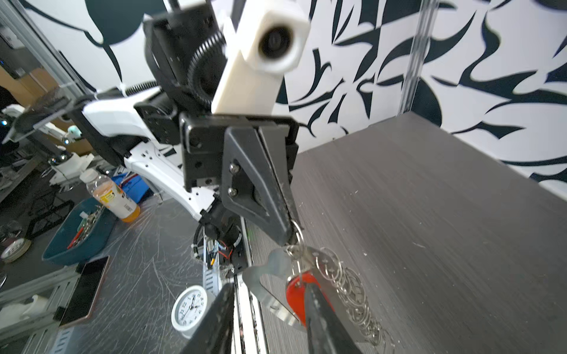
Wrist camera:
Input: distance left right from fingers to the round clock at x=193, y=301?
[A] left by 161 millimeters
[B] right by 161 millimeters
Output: A
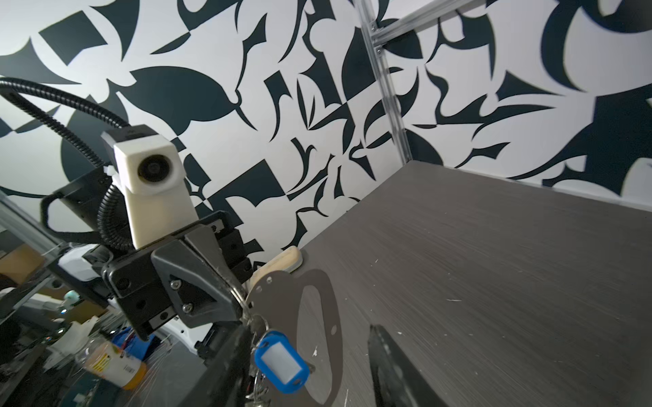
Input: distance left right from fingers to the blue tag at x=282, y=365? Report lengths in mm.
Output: Left by 14 millimeters.
